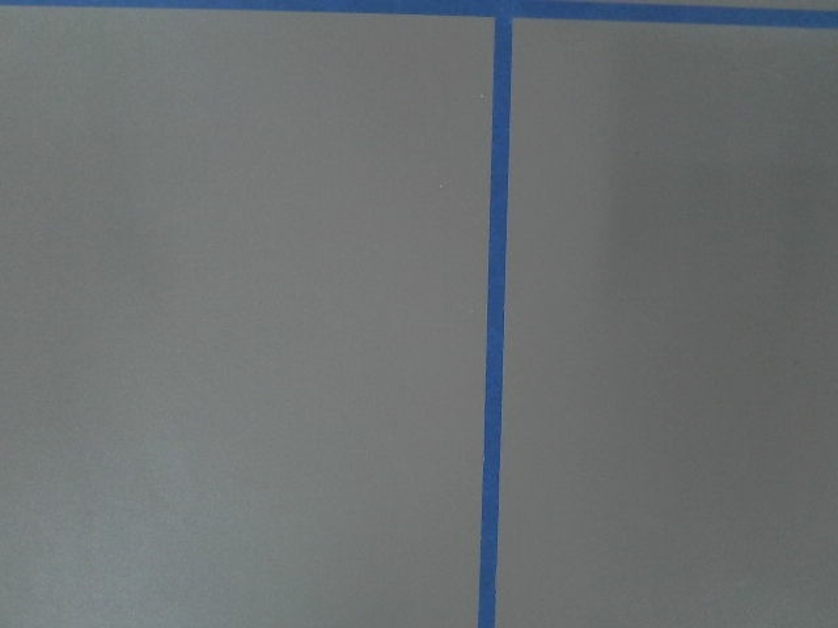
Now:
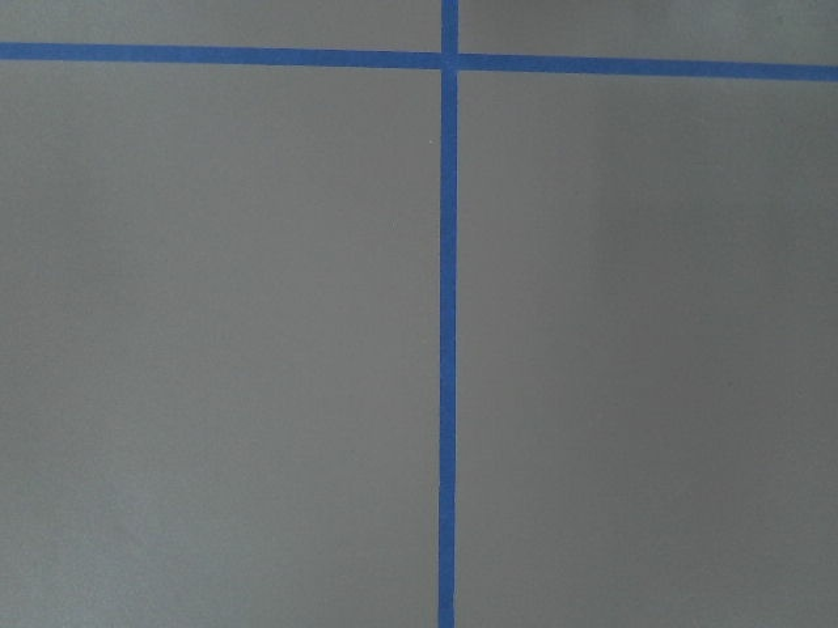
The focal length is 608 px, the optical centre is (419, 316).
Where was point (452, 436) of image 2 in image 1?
[498, 410]
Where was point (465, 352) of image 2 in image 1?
[514, 322]
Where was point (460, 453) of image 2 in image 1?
[506, 428]
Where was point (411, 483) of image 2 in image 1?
[454, 458]
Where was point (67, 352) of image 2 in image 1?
[100, 315]
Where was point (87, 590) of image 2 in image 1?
[121, 558]
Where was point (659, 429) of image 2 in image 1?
[718, 408]
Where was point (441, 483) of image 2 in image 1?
[486, 459]
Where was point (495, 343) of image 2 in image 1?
[546, 313]
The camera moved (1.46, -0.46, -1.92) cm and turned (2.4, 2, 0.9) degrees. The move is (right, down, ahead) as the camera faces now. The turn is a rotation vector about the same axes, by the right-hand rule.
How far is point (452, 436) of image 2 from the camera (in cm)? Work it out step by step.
In image 1: (498, 410)
Lens distortion: small
Without the rotation = (498, 410) rotated by (-2.4, -2, -0.9) degrees = (479, 435)
Parallax in x = 479 − 452 = 27 px
Pixels from centre = 479 − 419 = 60 px
Depth = (focal length × move right − pixels from centre × move ahead) ÷ parallax = (608 × 1.46 − 60 × (-1.92)) ÷ 27 = (887.68 − (-115.2)) ÷ 27 = 1002.88 ÷ 27 = 37.1 cm
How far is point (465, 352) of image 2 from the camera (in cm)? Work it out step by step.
In image 1: (514, 322)
Lens distortion: small
Without the rotation = (514, 322) rotated by (-2.4, -2, -0.9) degrees = (493, 346)
Parallax in x = 493 − 465 = 28 px
Pixels from centre = 493 − 419 = 74 px
Depth = (focal length × move right − pixels from centre × move ahead) ÷ parallax = (608 × 1.46 − 74 × (-1.92)) ÷ 28 = (887.68 − (-142.08)) ÷ 28 = 1029.76 ÷ 28 = 36.8 cm
